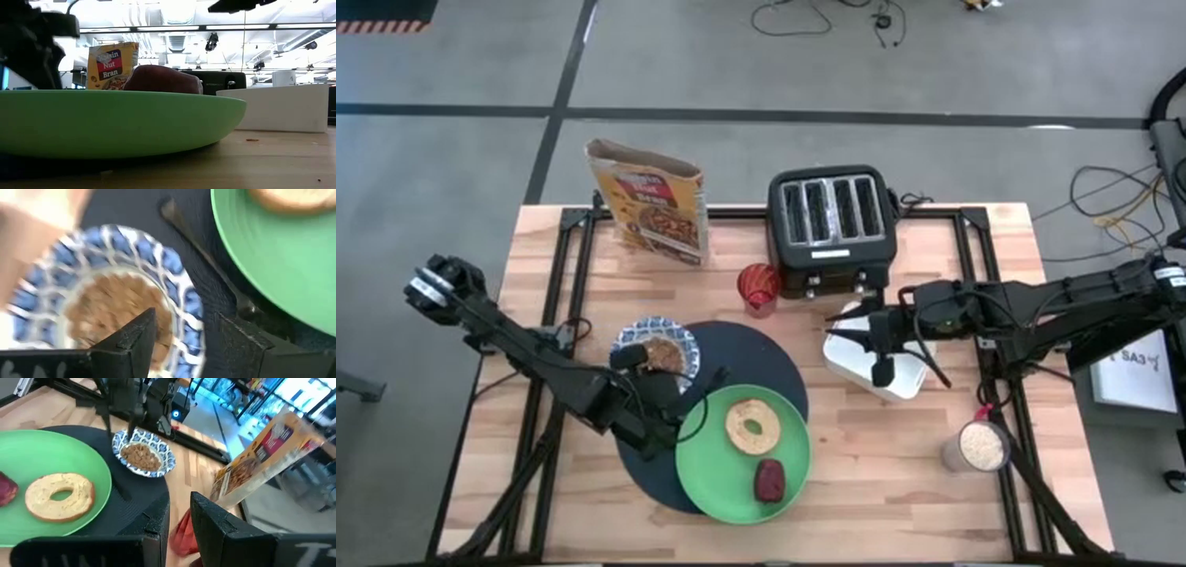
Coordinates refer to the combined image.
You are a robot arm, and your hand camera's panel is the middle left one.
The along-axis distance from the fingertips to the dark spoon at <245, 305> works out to 0.042 metres.
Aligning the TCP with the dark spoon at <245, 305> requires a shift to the right.
